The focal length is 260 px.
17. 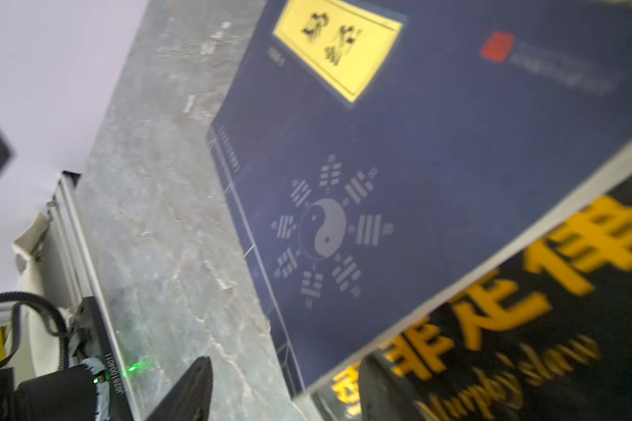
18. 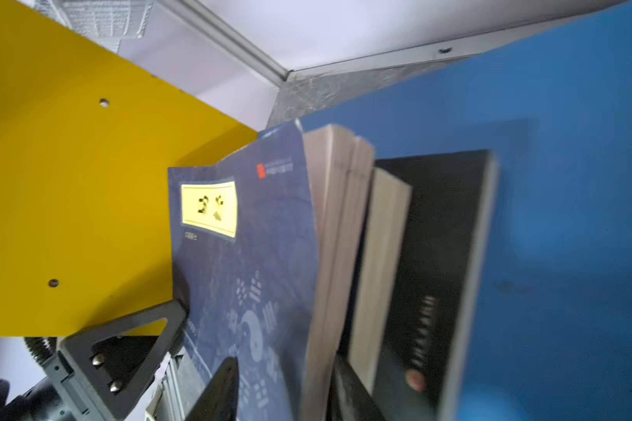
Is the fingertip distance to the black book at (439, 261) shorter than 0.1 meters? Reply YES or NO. YES
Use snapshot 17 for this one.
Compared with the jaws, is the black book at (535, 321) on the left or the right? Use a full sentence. To center on the black book at (535, 321), the arm must translate right.
